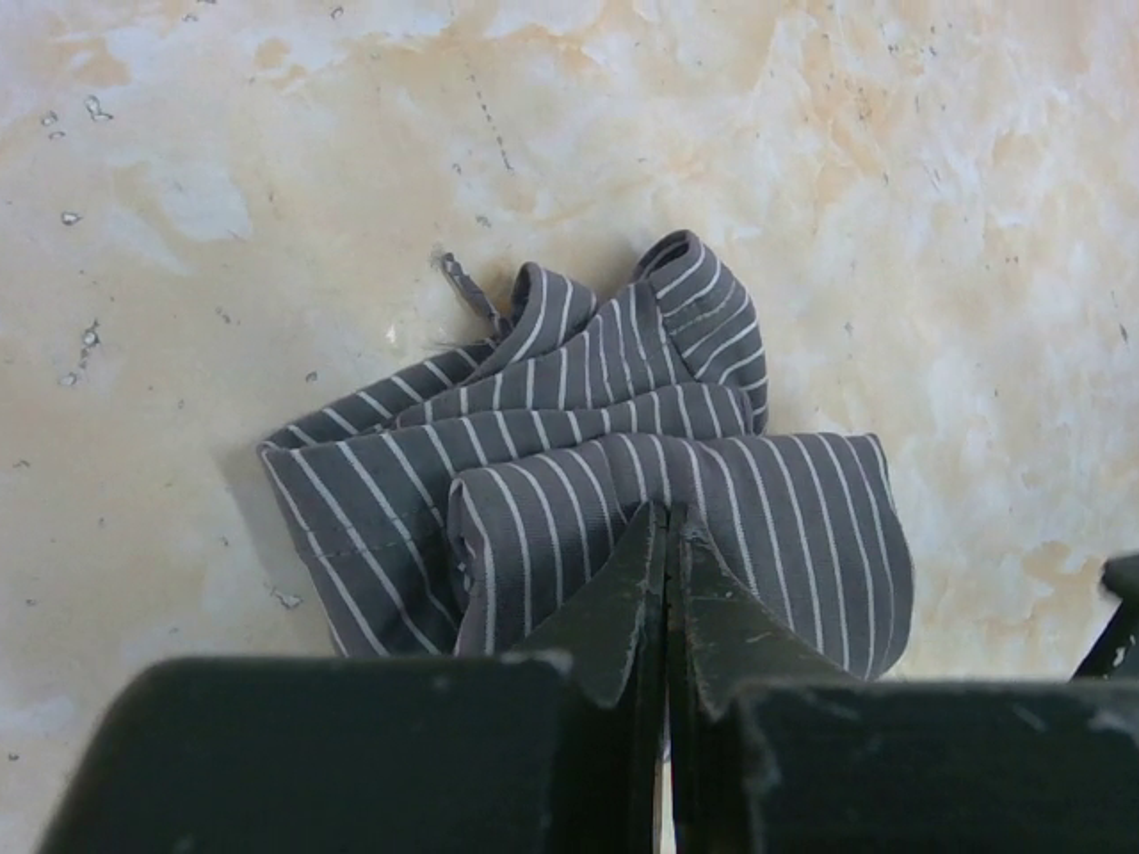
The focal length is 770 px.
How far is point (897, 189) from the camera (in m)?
0.237
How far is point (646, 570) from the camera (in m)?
0.109
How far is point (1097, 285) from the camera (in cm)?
30.0
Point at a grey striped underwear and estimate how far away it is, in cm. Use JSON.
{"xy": [461, 481], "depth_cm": 13.2}
